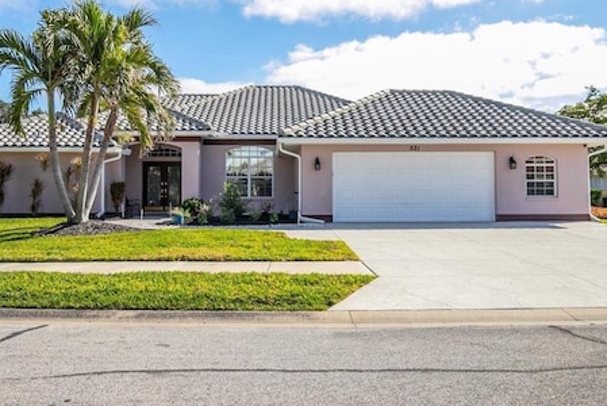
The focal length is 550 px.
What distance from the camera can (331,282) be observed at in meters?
8.56

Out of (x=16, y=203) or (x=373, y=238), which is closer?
(x=373, y=238)

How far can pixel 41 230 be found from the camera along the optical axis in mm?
14270

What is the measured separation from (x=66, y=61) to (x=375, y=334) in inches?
441

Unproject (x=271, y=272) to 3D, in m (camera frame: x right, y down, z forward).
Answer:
(-0.55, 1.15, 9.20)

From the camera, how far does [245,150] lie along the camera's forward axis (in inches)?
836

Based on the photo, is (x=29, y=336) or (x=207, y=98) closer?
(x=29, y=336)

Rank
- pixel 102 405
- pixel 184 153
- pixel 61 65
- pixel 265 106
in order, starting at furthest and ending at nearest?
1. pixel 265 106
2. pixel 184 153
3. pixel 61 65
4. pixel 102 405

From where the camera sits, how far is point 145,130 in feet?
48.1

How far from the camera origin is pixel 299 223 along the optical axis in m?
17.9

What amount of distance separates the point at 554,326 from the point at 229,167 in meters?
15.9

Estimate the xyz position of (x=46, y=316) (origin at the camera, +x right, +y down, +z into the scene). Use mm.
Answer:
(-3318, 1457, 7030)

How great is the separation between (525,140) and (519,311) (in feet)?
40.7

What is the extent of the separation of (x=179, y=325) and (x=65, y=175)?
49.5ft

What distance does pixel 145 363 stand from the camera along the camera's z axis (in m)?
5.21

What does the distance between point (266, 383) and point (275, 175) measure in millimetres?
16714

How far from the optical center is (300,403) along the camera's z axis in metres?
4.30

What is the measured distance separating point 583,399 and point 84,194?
42.5 ft

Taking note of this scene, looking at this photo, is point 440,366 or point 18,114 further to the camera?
point 18,114

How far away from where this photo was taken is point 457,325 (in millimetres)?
6821

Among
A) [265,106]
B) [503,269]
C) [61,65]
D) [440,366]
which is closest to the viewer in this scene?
[440,366]

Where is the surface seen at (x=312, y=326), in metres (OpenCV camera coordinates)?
(0.11, 1.48, 6.71)

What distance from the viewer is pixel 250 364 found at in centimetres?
521
